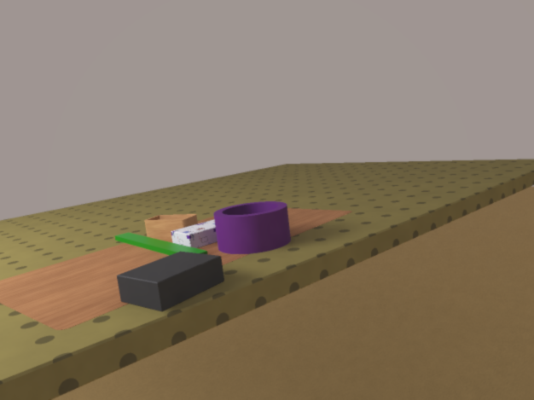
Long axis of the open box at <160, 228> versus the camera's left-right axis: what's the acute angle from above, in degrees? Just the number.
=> 24
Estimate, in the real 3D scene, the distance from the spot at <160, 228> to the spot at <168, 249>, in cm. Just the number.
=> 9.9
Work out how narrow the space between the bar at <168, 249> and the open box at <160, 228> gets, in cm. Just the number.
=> 0.5
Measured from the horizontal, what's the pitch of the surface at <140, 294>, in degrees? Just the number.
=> 90
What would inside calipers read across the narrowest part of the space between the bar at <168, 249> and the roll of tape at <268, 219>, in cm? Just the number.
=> 2.1
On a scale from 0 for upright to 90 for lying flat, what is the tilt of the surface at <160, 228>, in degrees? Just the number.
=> 0
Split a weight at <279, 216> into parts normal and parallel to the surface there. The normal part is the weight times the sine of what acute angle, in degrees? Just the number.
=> 0
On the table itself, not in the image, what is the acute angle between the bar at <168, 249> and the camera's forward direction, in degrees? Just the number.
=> 40
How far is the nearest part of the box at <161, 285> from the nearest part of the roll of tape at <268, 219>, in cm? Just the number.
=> 8.2
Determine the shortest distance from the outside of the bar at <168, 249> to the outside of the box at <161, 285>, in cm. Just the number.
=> 5.0
